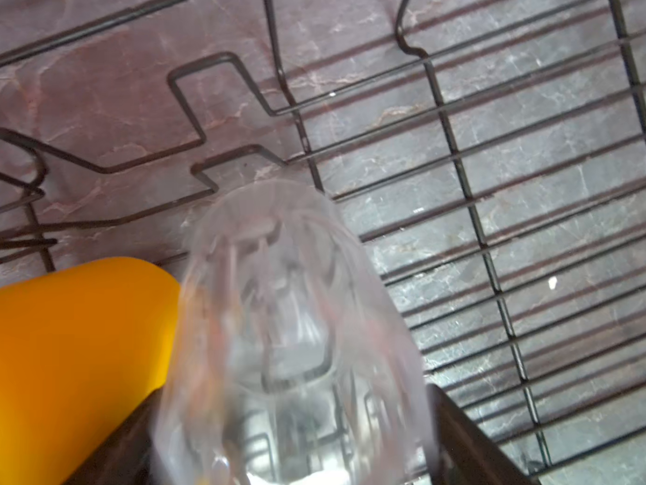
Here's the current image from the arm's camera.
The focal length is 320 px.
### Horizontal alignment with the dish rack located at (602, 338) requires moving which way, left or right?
Right.

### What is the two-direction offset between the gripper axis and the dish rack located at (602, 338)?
Right 19.9 cm and down 6.6 cm.

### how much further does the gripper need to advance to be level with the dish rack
8.8 cm.

